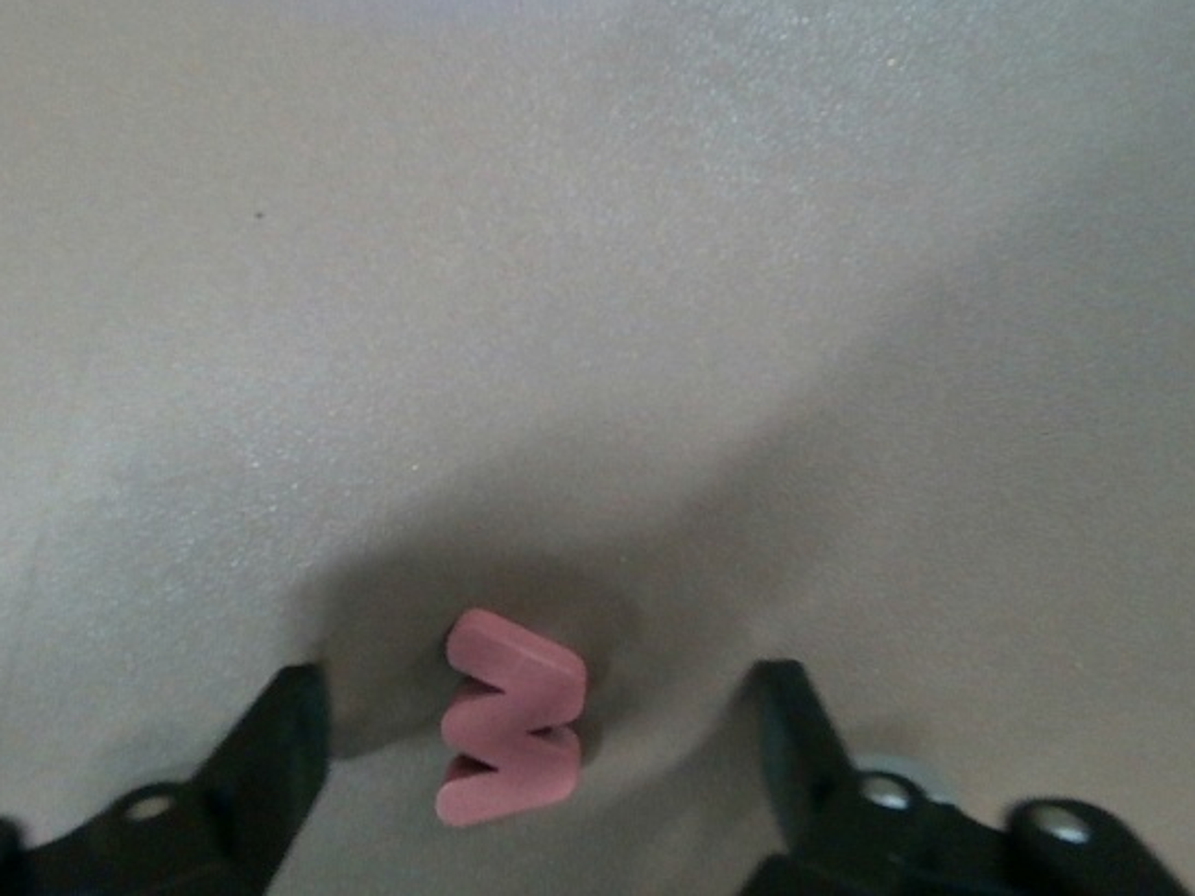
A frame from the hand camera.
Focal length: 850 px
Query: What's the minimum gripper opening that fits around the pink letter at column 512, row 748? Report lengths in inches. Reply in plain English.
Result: About 1.0 in, judging by the image.
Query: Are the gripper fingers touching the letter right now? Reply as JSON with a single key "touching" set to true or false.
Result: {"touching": false}
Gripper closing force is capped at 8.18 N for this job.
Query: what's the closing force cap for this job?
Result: 8.18 N
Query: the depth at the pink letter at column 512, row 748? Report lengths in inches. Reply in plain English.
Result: That's 5.7 in.
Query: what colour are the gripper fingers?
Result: Black
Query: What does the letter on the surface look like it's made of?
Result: It looks like foam or soft plastic.
